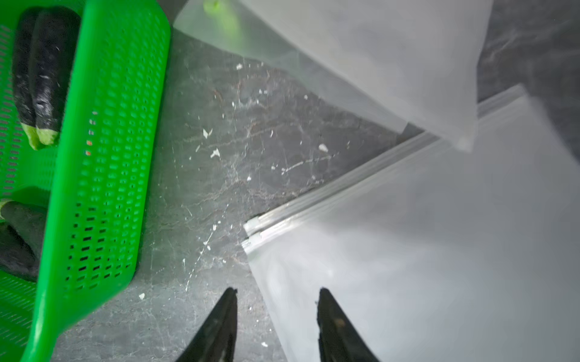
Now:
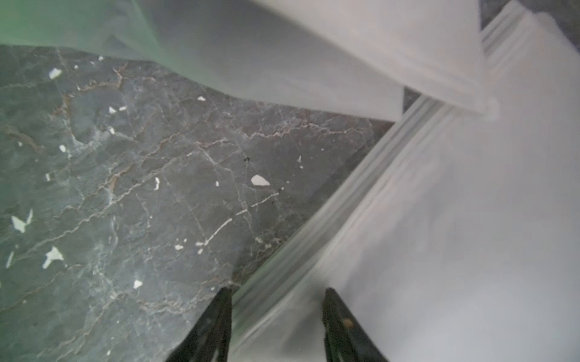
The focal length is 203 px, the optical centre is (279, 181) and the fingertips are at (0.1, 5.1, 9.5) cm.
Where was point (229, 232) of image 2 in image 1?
[299, 168]
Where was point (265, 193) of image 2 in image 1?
[324, 155]
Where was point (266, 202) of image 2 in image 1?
[323, 160]
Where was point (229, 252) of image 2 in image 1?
[296, 178]
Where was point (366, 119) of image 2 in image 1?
[394, 132]
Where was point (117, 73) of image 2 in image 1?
[268, 73]
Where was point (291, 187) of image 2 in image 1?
[339, 156]
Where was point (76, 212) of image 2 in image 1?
[230, 136]
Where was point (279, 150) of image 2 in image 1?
[338, 135]
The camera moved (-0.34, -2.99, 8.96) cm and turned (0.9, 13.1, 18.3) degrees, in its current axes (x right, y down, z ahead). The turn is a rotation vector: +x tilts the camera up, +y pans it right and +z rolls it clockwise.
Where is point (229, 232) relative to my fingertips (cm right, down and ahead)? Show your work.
Same point in image 1: (299, 168)
Lens distortion: small, but non-square pixels can throw off triangulation
Depth by eye ~ 10.0 cm
Right of the camera = (x - centre x) * depth / focal length = (229 - 279) * 10.0 / 203 = -2.5 cm
Down from the camera = (y - centre y) * depth / focal length = (232 - 181) * 10.0 / 203 = 2.5 cm
From the fingertips = (right, down, depth) - fingertips = (-2.5, 2.5, 10.0) - (0.1, 5.1, 9.5) = (-2.6, -2.6, 0.5) cm
Between the fingers? no
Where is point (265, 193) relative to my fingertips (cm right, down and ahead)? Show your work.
Same point in image 1: (324, 155)
Lens distortion: small, but non-square pixels can throw off triangulation
Depth by eye ~ 10.0 cm
Right of the camera = (x - centre x) * depth / focal length = (265 - 279) * 10.0 / 203 = -0.7 cm
Down from the camera = (y - centre y) * depth / focal length = (193 - 181) * 10.0 / 203 = 0.6 cm
From the fingertips = (right, down, depth) - fingertips = (-0.7, 0.6, 10.0) - (0.1, 5.1, 9.5) = (-0.8, -4.5, 0.5) cm
Between the fingers? no
